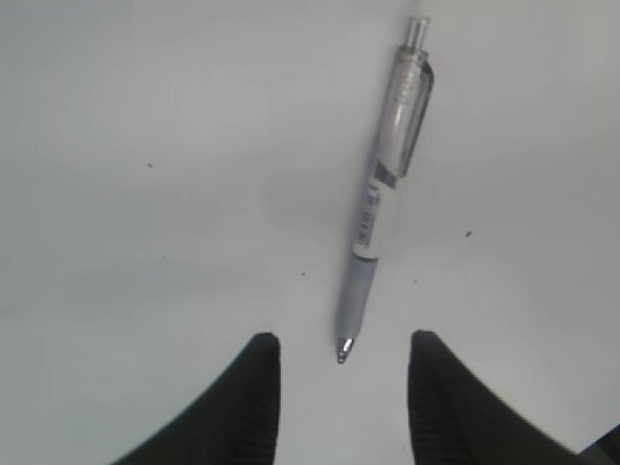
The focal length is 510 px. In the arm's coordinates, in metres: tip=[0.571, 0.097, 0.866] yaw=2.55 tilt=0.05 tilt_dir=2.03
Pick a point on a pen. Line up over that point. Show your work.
Pen: at (382, 204)
Where the gripper would land: (332, 217)
Error right in the image ≈ 0.019 m
Error up in the image ≈ 0.009 m
Image right, in the arm's axes = (cos(yaw), sin(yaw)) = (cos(2.55), sin(2.55)) = (-0.830, 0.558)
Image up, in the arm's axes = (-sin(yaw), cos(yaw)) = (-0.558, -0.830)
Move = error right × image right + error up × image up = 0.019 × (-0.830, 0.558) + 0.009 × (-0.558, -0.830) = (-0.021, 0.003) m
New position = tip + move = (0.571, 0.097) + (-0.021, 0.003) = (0.550, 0.100) m
Distance to move = √((-0.021)² + 0.003²) = 0.021 m
Lined up to begin with (within 0.02 m)? 0.021 ≥ 0.02, so no
